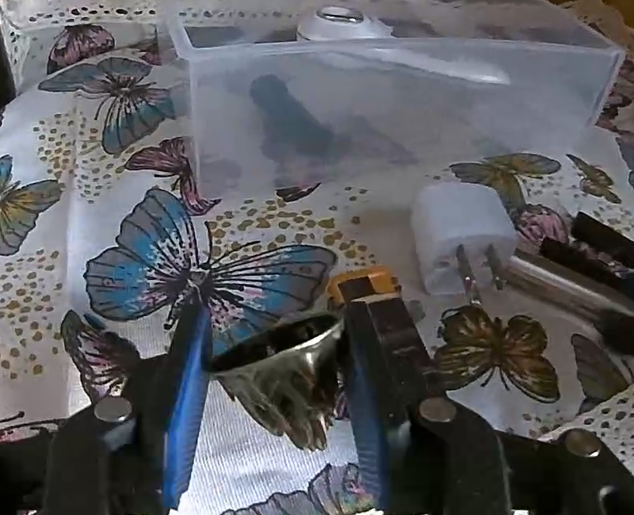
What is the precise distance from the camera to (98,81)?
24.8 centimetres

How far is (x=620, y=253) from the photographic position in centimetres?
21.6

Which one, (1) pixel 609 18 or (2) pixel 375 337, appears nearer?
(2) pixel 375 337

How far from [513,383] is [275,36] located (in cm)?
28.6

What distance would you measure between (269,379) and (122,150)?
0.159 metres

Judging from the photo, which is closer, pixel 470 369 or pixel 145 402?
pixel 145 402

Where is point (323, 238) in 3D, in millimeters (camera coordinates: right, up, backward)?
(3, 8, -202)

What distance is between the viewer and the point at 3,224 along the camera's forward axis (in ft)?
0.584

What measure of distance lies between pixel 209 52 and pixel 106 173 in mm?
89

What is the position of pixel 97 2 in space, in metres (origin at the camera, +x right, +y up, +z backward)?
(-0.146, 0.168, -0.268)

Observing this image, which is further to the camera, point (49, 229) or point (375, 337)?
point (49, 229)

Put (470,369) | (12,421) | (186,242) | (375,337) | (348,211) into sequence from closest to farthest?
1. (375,337)
2. (12,421)
3. (470,369)
4. (186,242)
5. (348,211)

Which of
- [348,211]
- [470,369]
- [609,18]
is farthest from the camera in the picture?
[609,18]

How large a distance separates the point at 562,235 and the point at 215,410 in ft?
0.600

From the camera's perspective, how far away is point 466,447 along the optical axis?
7.2cm

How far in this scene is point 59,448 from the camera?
0.215ft

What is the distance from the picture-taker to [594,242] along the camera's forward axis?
0.222 metres

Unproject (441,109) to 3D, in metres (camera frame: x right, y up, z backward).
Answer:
(0.059, 0.068, -0.216)

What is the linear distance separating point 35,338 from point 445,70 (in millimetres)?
194

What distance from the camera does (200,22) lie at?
1.016 feet

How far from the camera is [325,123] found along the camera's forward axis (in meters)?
0.199

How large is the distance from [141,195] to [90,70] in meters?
0.115

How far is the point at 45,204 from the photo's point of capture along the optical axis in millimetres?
190
